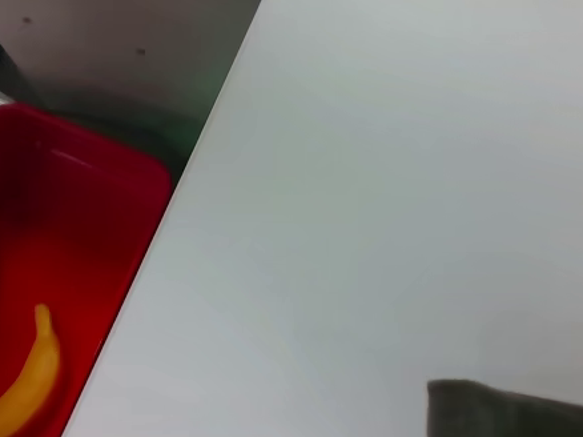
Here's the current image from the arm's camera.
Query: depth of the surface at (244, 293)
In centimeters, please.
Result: 21.8 centimeters
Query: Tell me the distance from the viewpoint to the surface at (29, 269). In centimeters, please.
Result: 74.7 centimeters
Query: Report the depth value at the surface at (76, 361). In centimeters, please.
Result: 73.3 centimeters
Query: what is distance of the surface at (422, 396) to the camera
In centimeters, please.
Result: 21.4 centimeters
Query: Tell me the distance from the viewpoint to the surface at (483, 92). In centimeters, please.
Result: 23.2 centimeters
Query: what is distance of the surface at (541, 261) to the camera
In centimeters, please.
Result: 22.2 centimeters
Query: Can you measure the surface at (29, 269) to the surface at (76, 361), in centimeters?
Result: 9.6 centimeters
